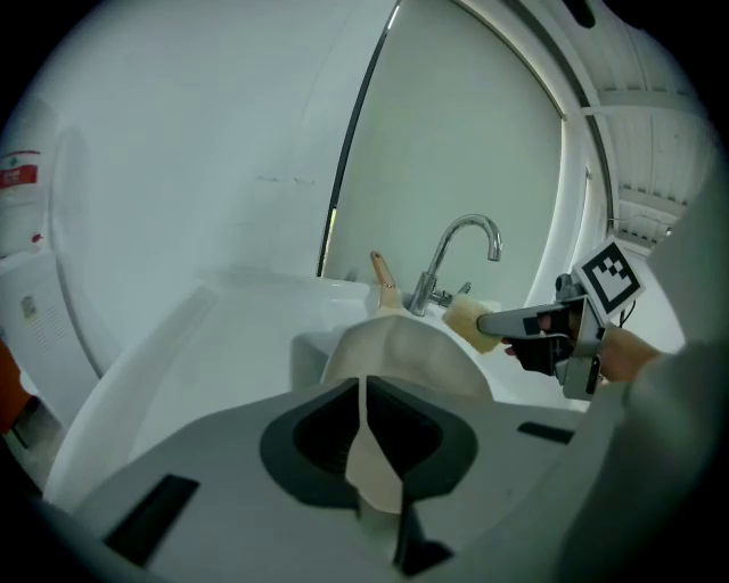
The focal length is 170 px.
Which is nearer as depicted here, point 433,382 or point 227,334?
point 227,334

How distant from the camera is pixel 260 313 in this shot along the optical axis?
0.955ft

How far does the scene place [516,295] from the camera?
3.130 ft

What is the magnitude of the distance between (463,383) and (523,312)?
0.214 metres

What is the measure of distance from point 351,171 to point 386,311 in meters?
0.420

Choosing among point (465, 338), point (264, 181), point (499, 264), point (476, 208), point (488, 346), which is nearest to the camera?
point (488, 346)

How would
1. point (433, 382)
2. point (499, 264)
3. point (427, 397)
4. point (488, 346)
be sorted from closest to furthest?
1. point (427, 397)
2. point (488, 346)
3. point (433, 382)
4. point (499, 264)

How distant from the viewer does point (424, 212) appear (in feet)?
1.826

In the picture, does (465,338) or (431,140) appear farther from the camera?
(431,140)

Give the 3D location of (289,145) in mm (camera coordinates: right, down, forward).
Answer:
(-144, -282, 257)

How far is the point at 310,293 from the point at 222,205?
0.845 feet

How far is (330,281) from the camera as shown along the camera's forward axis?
1.249 ft

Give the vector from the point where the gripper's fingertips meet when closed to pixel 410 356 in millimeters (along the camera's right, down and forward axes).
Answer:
(88, 84, 232)

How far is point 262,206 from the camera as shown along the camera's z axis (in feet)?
0.950

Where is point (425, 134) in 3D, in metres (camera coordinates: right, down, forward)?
(0.209, -0.542, 0.455)

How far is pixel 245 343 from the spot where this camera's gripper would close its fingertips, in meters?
0.218

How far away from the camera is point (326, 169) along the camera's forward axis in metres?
0.296

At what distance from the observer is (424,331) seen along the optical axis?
1.101 feet

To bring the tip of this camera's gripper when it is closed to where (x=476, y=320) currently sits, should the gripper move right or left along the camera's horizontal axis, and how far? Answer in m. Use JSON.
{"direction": "right", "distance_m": 0.143}

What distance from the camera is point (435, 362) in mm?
331

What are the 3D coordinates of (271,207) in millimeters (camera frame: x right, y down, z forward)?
(-183, -165, 296)

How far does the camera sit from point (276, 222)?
0.310 metres

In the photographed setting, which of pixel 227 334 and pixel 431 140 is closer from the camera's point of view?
pixel 227 334

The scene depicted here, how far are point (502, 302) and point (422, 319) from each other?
2.884 feet

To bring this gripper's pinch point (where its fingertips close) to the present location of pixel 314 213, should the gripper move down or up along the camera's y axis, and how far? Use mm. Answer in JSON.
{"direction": "up", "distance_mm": 212}

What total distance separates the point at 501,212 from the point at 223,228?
3.473ft

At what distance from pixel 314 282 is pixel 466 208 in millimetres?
652
